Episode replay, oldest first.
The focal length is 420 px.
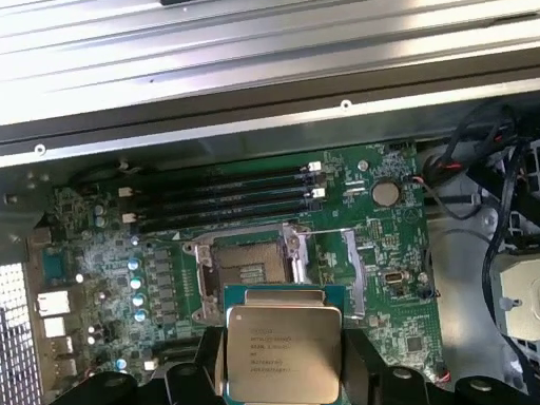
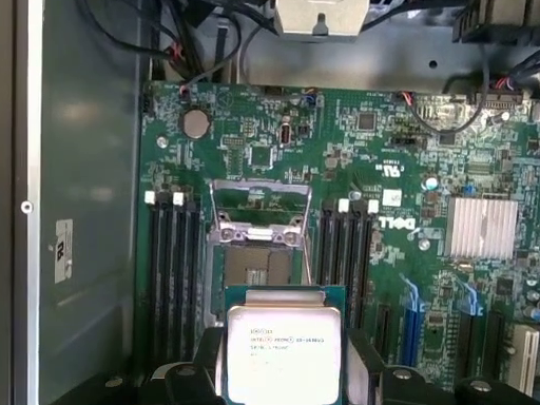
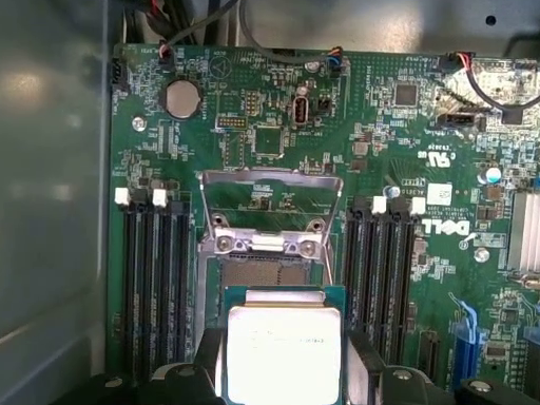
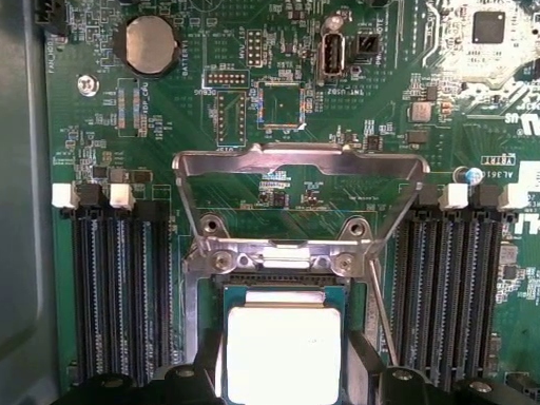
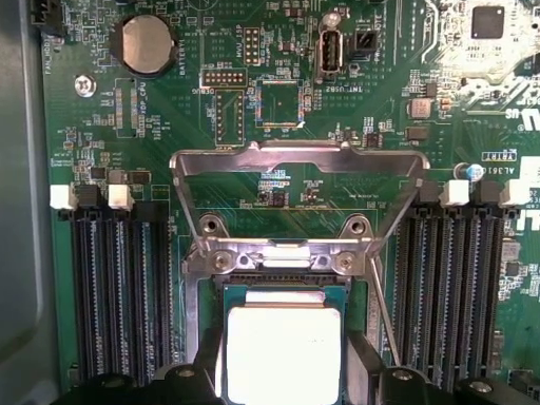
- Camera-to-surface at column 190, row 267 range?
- ~6.1 inches
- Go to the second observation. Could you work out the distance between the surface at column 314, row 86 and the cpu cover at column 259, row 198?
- ~3.4 inches
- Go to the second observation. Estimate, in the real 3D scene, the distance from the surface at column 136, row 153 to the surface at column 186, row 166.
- ~1.5 inches
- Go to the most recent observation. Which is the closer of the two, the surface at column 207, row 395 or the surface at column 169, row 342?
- the surface at column 207, row 395
